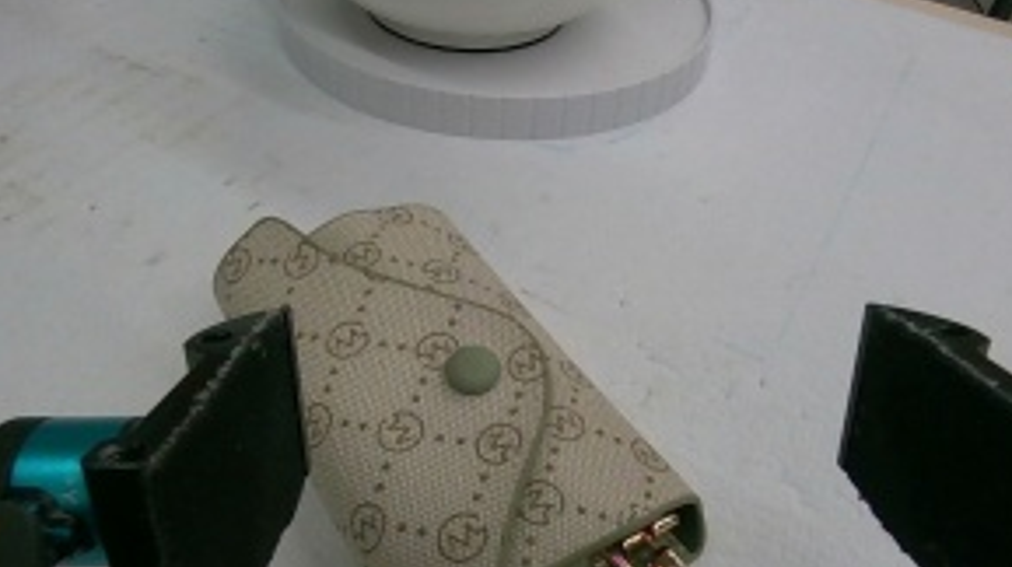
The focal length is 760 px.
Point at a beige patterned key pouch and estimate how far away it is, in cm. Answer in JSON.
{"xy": [516, 516], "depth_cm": 12.6}
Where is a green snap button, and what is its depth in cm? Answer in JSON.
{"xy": [470, 369], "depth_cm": 13.5}
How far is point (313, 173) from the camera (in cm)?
23.0
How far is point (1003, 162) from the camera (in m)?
0.27
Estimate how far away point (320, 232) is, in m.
0.17
